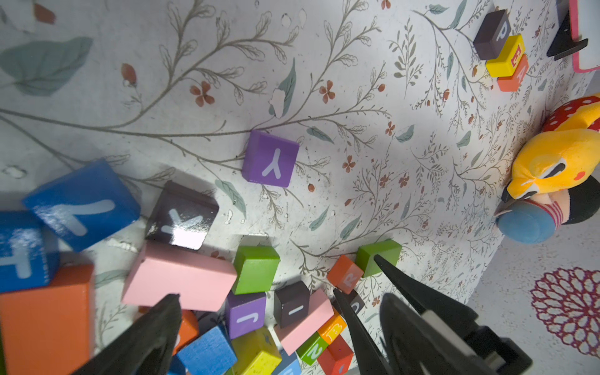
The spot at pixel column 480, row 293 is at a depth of 584 millimeters.
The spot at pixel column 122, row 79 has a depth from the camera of 98 millimeters.
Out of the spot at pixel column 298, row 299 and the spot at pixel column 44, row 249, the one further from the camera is the spot at pixel column 298, row 299.
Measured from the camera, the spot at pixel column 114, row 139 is 103 millimeters away.
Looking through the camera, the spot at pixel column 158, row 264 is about 117 millimeters away.
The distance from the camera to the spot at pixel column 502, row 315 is 546 millimeters.
